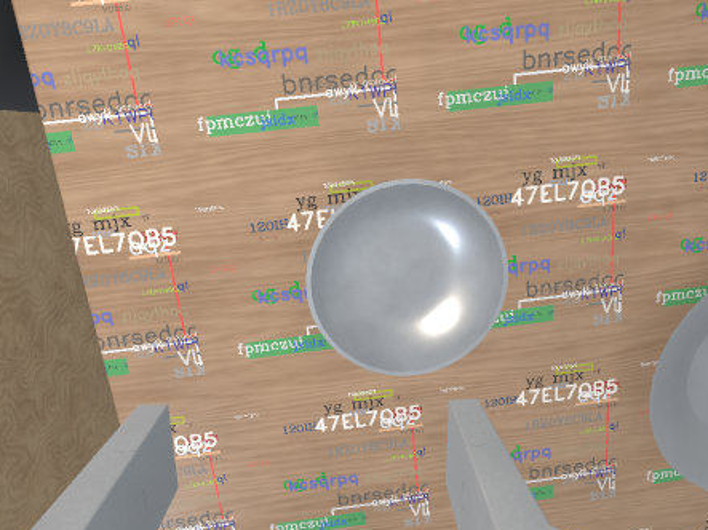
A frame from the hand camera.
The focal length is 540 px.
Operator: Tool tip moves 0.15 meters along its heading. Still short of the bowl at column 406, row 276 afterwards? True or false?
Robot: true
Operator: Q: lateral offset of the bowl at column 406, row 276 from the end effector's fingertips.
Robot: right by 4.8 centimeters
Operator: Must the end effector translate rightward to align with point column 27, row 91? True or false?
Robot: false
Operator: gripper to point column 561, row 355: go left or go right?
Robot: right
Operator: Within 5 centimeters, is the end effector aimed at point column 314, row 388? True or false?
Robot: false
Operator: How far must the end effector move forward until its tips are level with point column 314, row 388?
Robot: 25.3 centimeters
